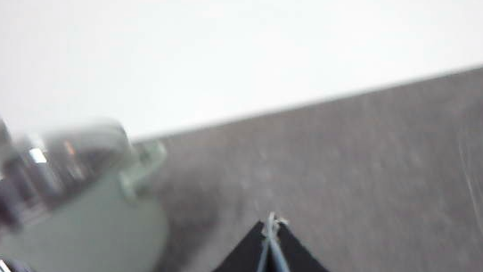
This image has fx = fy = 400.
**By how much should the gripper move forward to bring its tips level with the lid @ column 33, row 171? Answer in millimetres. No need to be exact. Tell me briefly.**
To be level with the lid @ column 33, row 171, the gripper must still advance 285 mm.

**Is the lid @ column 33, row 171 on the left or right of the gripper as seen in the photo? Tell me briefly.**
Compared with the jaws, the lid @ column 33, row 171 is off to the left.

